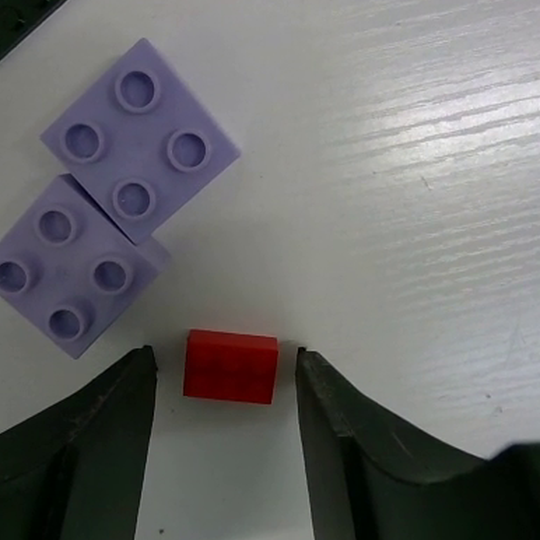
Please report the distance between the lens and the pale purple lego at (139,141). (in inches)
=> 4.6 in
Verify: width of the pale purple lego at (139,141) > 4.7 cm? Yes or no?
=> No
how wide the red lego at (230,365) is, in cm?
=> 2.3 cm
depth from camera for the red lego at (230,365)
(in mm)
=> 144 mm
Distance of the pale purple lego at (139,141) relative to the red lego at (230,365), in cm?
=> 6.1 cm
